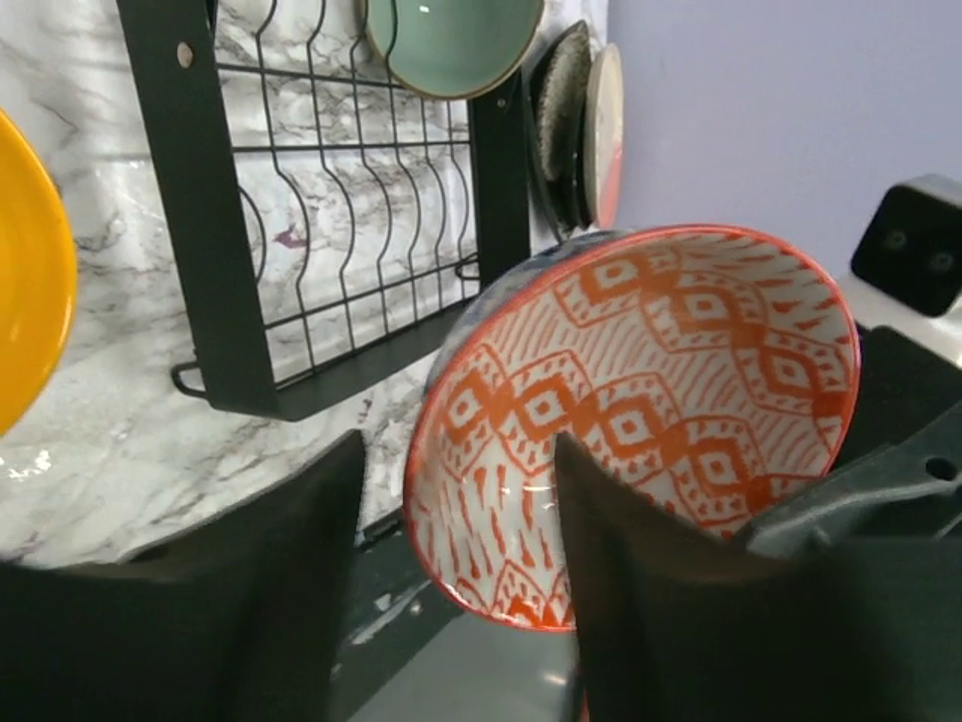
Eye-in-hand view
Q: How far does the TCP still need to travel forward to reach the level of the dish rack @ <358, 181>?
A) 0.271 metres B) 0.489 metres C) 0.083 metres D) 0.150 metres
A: A
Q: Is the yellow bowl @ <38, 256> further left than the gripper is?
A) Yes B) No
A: A
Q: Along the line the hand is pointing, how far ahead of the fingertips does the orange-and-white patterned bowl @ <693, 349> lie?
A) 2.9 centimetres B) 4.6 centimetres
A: A
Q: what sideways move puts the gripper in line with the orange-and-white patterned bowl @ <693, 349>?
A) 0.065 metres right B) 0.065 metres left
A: A
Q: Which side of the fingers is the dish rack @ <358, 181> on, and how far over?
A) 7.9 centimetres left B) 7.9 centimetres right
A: A
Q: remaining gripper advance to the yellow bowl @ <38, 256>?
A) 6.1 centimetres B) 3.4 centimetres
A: A
